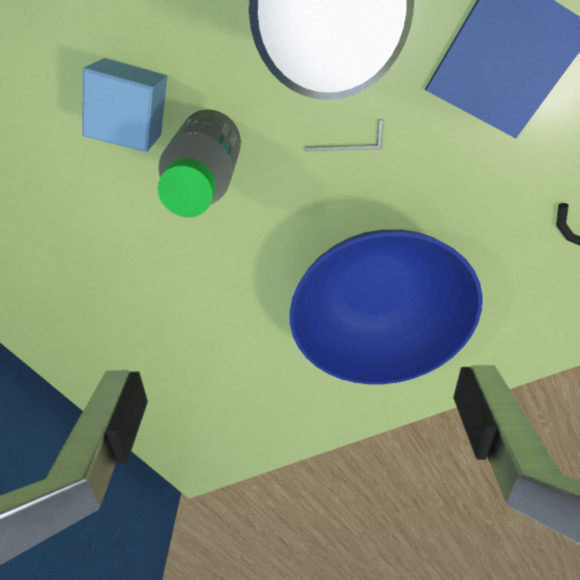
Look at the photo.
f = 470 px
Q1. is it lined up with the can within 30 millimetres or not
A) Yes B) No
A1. B

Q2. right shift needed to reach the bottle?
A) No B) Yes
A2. A

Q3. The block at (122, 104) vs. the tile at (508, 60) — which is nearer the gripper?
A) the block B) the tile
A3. A

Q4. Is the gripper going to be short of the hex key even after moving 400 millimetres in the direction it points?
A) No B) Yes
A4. A

